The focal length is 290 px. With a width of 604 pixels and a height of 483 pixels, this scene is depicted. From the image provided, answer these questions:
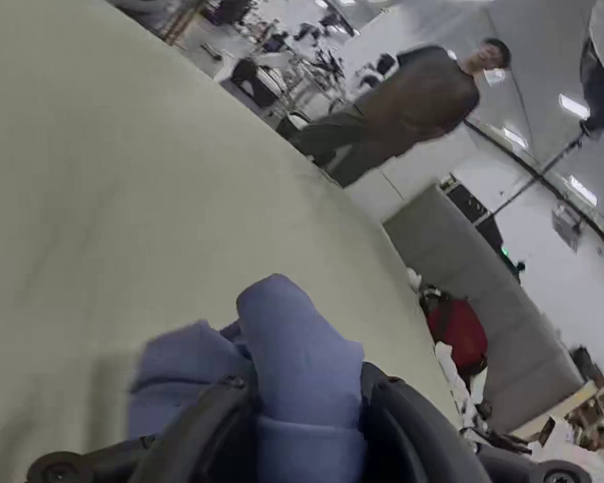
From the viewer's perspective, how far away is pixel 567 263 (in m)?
4.304

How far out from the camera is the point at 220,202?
1.496ft

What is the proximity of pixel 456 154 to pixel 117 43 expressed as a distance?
3.740 meters

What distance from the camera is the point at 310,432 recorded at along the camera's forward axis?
76mm

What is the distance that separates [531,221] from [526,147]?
7.971ft

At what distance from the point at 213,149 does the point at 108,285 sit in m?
0.400

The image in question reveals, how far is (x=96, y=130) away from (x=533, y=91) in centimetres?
827.5

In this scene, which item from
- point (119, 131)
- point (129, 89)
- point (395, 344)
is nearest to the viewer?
point (119, 131)

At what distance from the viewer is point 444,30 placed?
465.5cm

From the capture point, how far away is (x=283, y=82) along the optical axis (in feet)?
12.306

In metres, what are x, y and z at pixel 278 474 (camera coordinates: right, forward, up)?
(-0.007, 0.068, -0.068)

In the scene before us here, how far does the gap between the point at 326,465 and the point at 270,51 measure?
425.7cm

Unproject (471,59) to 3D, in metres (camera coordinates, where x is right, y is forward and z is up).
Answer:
(0.845, 1.144, 0.922)

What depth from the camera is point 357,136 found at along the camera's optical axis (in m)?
1.465

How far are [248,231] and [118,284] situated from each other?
253 mm

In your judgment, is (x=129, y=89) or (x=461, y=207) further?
(x=461, y=207)

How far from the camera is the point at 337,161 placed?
1.565 meters

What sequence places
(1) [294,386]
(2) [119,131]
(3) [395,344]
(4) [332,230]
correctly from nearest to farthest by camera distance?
1. (1) [294,386]
2. (2) [119,131]
3. (3) [395,344]
4. (4) [332,230]

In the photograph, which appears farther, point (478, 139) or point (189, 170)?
point (478, 139)

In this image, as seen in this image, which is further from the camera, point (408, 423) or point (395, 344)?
point (395, 344)

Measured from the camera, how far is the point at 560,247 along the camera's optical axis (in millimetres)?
4519

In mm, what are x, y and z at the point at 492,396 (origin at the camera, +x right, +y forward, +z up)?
(642, 775, -529)

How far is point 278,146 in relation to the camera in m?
0.952
